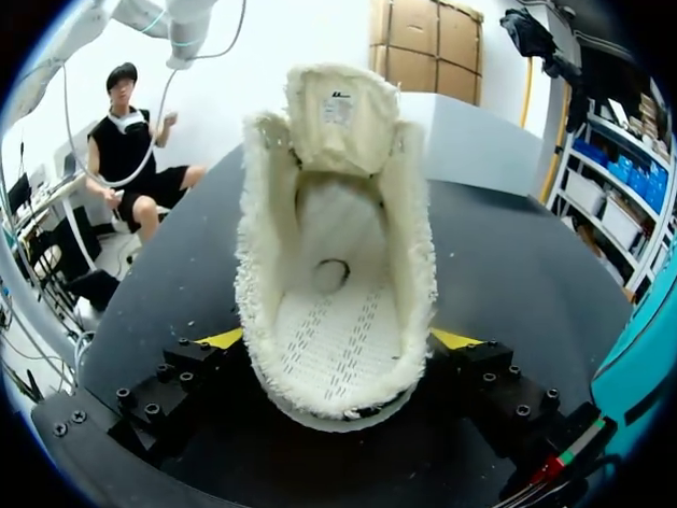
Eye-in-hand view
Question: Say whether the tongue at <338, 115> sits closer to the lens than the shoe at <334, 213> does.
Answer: Yes.

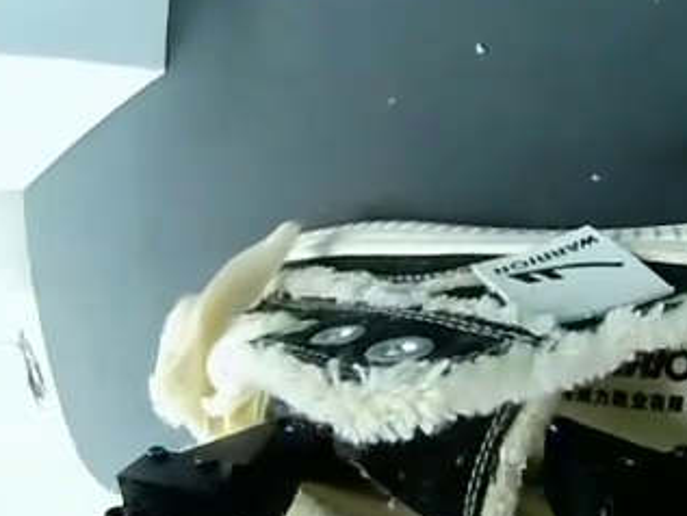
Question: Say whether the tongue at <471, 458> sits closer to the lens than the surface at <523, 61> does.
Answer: Yes.

